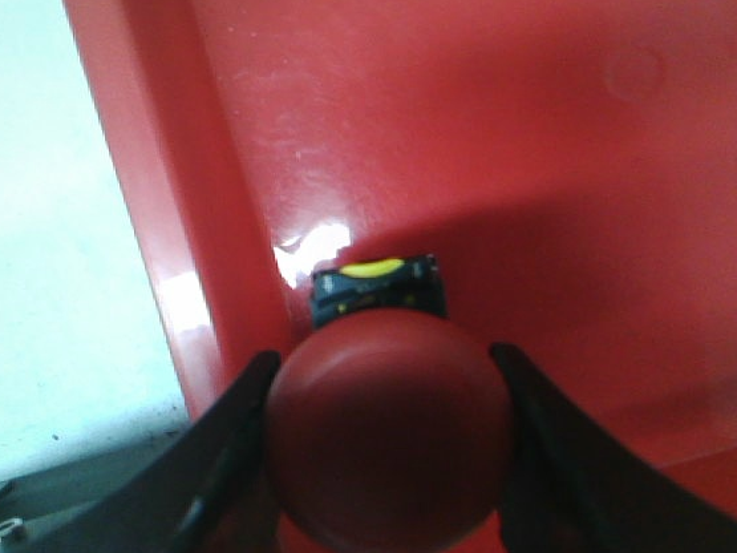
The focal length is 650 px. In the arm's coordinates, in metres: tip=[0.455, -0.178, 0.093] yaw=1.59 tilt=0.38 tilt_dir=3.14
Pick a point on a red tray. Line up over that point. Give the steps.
Red tray: at (562, 107)
Where the gripper would land: (399, 400)
Gap right in the picture ≈ 0.048 m
Gap up in the picture ≈ 0.065 m
Picture right, in the arm's axes = (cos(yaw), sin(yaw)) = (cos(1.59), sin(1.59)) = (-0.019, 1.000)
Picture up, in the arm's axes = (-sin(yaw), cos(yaw)) = (-1.000, -0.019)
Move = gap right × picture right + gap up × picture up = 0.048 × (-0.019, 1.000) + 0.065 × (-1.000, -0.019) = (-0.066, 0.047) m
Goal = tip + move = (0.455, -0.178) + (-0.066, 0.047) = (0.389, -0.131) m
Length of the move = √((-0.066)² + 0.047²) = 0.081 m
Lined up before moving (within 0.02 m)? 0.081 ≥ 0.02, so no
